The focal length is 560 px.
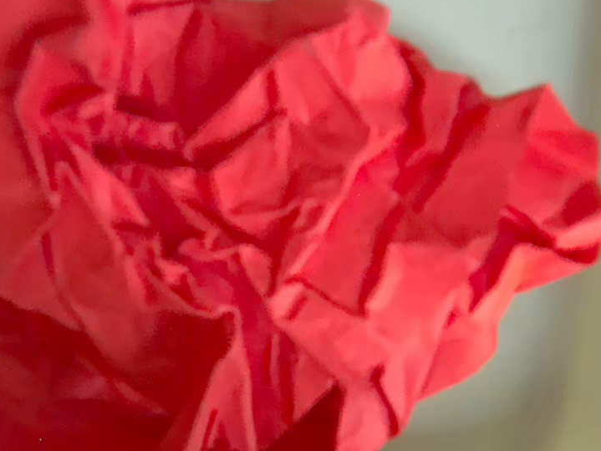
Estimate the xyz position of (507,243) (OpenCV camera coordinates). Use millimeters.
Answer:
(31, 3, 88)

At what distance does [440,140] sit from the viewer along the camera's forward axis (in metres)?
0.087

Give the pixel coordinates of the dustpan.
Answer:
(600, 374)

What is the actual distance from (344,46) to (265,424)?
0.051m

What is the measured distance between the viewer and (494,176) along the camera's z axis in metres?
0.084

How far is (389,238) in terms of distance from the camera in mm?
81

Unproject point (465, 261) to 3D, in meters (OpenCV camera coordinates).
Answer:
(0.023, 0.005, 0.082)

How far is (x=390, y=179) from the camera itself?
3.35 inches

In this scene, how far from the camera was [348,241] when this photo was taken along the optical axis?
0.081m

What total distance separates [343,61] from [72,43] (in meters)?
0.037

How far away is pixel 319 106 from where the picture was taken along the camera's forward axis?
83mm

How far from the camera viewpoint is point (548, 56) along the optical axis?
3.92 inches

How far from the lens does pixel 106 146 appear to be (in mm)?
76

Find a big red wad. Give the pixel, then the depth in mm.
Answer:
(209,225), 76 mm
